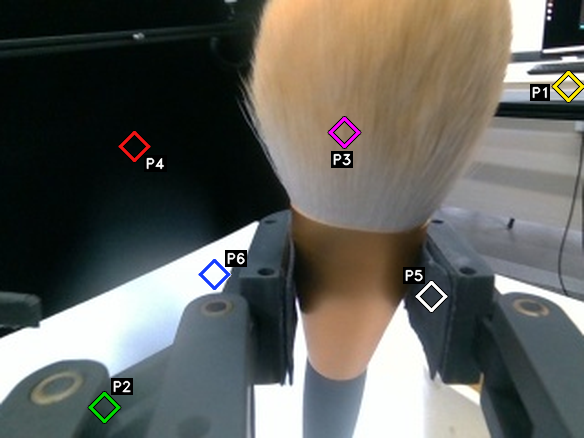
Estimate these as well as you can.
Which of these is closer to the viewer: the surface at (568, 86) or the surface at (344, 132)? The surface at (344, 132) is closer.
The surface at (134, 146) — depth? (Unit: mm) Roughly 1317 mm.
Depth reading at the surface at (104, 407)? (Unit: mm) 57 mm or so.
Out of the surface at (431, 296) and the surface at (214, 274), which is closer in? The nearer one is the surface at (431, 296).
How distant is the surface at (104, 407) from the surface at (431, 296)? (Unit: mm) 61 mm or so.
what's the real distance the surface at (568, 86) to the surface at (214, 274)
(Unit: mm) Around 1194 mm.
